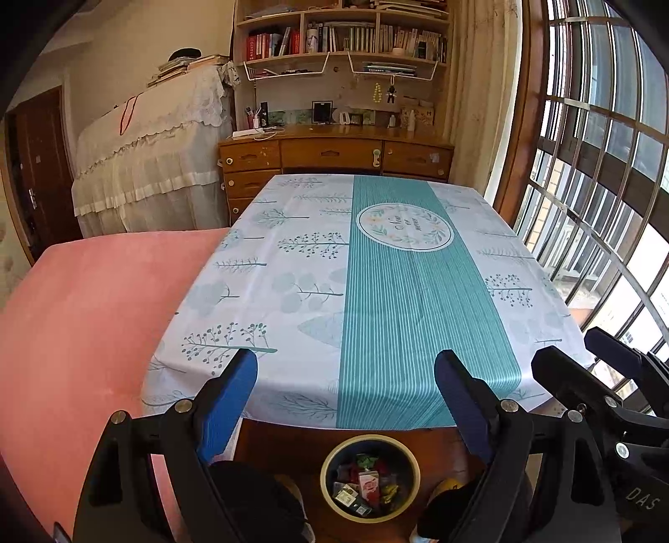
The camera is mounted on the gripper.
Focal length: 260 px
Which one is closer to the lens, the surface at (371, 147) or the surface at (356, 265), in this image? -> the surface at (356, 265)
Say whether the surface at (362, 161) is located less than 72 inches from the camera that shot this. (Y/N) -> Y
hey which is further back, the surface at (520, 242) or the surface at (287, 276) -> the surface at (520, 242)
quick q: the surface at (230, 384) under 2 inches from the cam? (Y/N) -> N
